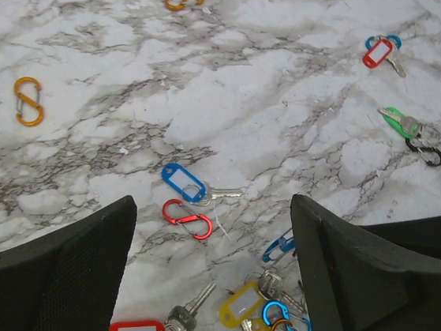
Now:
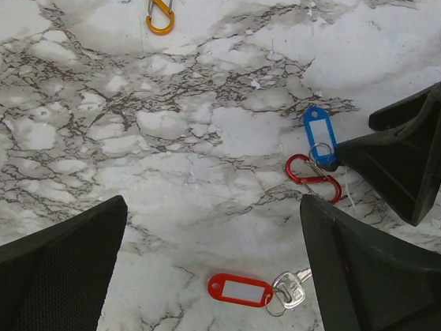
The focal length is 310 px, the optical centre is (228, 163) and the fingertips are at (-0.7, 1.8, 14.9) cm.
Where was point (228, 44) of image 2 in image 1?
[95, 122]
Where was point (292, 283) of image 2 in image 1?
[183, 316]
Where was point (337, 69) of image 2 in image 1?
[193, 123]
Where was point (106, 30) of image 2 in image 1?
out of view
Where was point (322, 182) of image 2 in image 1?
[195, 220]
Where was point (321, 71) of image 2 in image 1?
[179, 128]
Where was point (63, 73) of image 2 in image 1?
out of view
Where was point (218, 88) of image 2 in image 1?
[91, 161]
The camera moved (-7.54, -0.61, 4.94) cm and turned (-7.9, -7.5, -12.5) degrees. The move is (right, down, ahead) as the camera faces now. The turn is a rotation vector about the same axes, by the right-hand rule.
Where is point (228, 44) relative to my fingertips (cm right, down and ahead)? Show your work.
Same point in image 1: (95, 122)
Lens distortion: small
With the camera's turn undone = (95, 122) rotated by (7.9, 7.5, 12.5) degrees = (153, 57)
Parallax in x = 153 - 228 = -75 px
Pixels from centre = 153 - 228 = -75 px
Depth = (focal length * move right - pixels from centre * move ahead) / parallax = (310 * (-7.54) - (-75) * 4.94) / (-75) = (-2337.4 - (-370.5)) / (-75) = -1966.9 / (-75) = 26.2 cm
Right of the camera = (x - centre x) * depth / focal length = (228 - 228) * 26.2 / 310 = 0.0 cm
Down from the camera = (y - centre y) * depth / focal length = (44 - 163) * 26.2 / 310 = -10.1 cm
Offset = (right, down, depth) - fingertips = (0.0, -10.1, 26.2) - (-0.7, 1.8, 14.9) = (0.7, -11.9, 11.3) cm
Between the fingers? no
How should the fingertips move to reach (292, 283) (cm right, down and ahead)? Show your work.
Same point in image 1: (183, 316)
Lens distortion: small
With the camera's turn undone = (183, 316) rotated by (7.9, 7.5, 12.5) degrees = (200, 256)
Parallax in x = 200 - 292 = -92 px
Pixels from centre = 200 - 228 = -28 px
Depth = (focal length * move right - pixels from centre * move ahead) / parallax = (310 * (-7.54) - (-28) * 4.94) / (-92) = (-2337.4 - (-138.32)) / (-92) = -2199.08 / (-92) = 23.9 cm
Right of the camera = (x - centre x) * depth / focal length = (292 - 228) * 23.9 / 310 = 4.9 cm
Down from the camera = (y - centre y) * depth / focal length = (283 - 163) * 23.9 / 310 = 9.3 cm
Offset = (right, down, depth) - fingertips = (4.9, 9.3, 23.9) - (-0.7, 1.8, 14.9) = (5.6, 7.5, 9.0) cm
Between the fingers? no
